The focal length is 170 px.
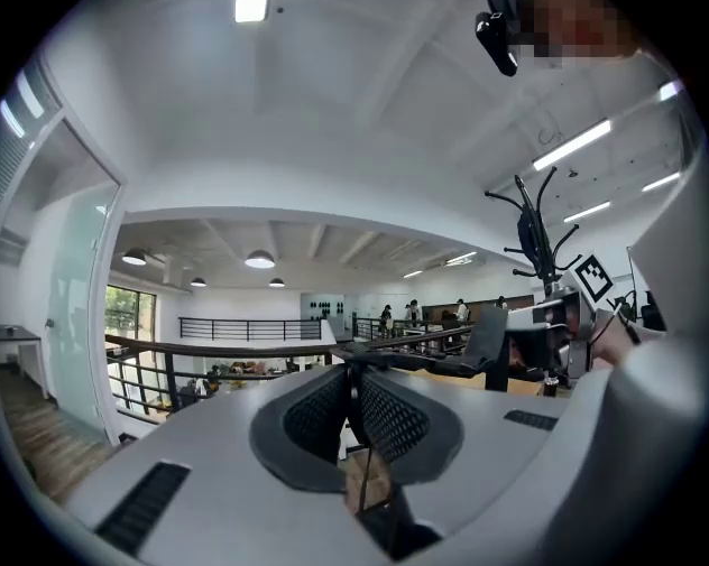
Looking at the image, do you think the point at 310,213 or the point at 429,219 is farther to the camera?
the point at 429,219

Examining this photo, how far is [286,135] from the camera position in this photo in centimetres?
150.1

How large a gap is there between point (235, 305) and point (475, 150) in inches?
301.55

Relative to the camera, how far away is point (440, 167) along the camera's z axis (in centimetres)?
229.8

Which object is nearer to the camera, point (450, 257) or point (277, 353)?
point (277, 353)

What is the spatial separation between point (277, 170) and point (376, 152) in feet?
4.296

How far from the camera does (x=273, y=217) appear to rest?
4.560ft

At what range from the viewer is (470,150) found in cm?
192.0

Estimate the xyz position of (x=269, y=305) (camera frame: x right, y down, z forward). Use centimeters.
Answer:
(-314.8, 84.0, 587.3)

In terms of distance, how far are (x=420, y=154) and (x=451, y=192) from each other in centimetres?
77.3

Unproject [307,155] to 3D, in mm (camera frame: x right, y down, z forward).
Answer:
(-500, -1383, 1532)

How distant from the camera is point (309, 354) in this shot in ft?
4.164

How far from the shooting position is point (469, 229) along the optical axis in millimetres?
2204

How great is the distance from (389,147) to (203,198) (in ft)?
7.841

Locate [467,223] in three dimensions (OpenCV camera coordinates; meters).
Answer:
(1.715, -0.904, 2.222)

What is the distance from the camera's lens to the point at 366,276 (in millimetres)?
6904

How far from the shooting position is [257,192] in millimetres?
1262

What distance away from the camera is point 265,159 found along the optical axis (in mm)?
1359

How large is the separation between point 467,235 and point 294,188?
230.5cm

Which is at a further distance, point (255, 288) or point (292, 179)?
point (255, 288)

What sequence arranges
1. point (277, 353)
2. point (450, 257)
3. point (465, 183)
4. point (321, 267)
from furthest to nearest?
point (321, 267) > point (450, 257) > point (465, 183) > point (277, 353)

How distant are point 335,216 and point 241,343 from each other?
20.084 ft

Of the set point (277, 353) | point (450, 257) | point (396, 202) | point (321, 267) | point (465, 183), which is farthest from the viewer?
point (321, 267)
